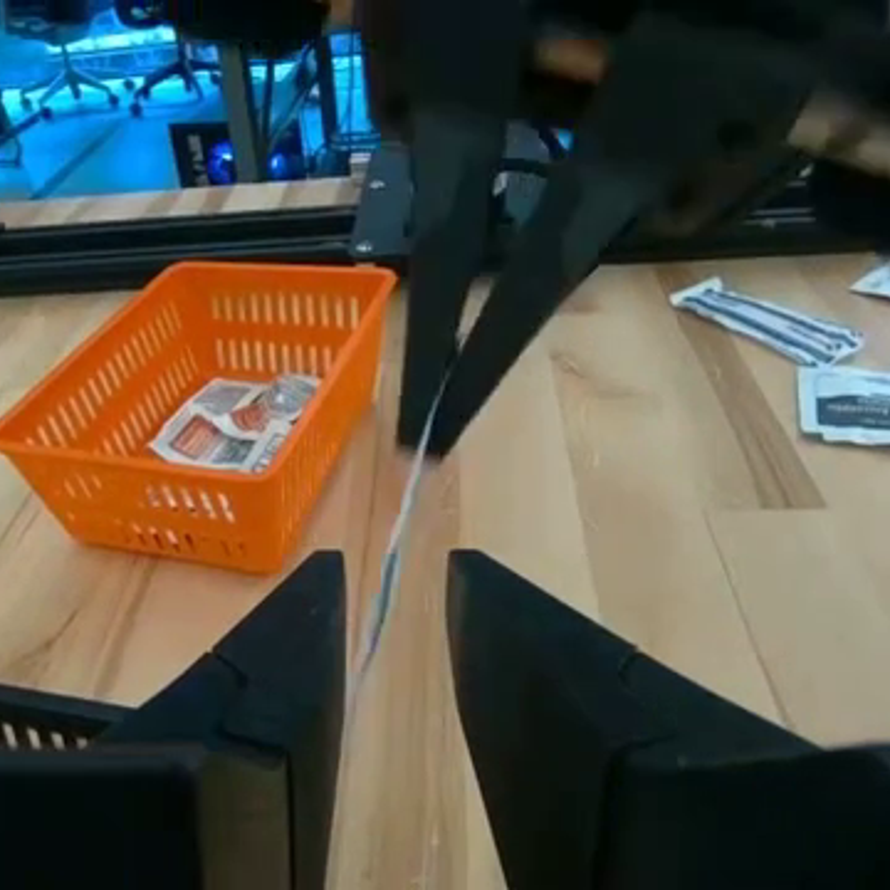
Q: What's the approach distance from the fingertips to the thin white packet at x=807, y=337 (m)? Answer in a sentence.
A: Looking down the gripper's axis, the fingertips are behind the thin white packet at x=807, y=337 by 0.285m.
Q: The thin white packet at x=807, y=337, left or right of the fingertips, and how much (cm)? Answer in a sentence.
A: For the fingers to line up with the thin white packet at x=807, y=337, the hand should shift 22.2cm to the right.
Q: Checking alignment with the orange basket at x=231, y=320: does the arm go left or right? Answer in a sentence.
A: Relative to the end effector, the orange basket at x=231, y=320 falls on the left.
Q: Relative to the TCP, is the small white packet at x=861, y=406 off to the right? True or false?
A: True
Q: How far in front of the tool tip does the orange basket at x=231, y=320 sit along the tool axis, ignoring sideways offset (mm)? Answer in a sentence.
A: The remaining forward travel before the fingers are even with the orange basket at x=231, y=320 is 298mm.
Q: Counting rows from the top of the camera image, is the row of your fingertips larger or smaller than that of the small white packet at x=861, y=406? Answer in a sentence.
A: The row number is larger for the fingertips.
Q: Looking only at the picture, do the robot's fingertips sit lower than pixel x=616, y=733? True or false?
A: False.
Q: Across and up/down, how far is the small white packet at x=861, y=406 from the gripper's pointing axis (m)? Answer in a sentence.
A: It's 0.216m to the right and 0.041m down in the gripper's frame.
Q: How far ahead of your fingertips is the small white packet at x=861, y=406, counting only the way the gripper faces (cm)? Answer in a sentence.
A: To be level with the small white packet at x=861, y=406, the gripper must still advance 22.7cm.
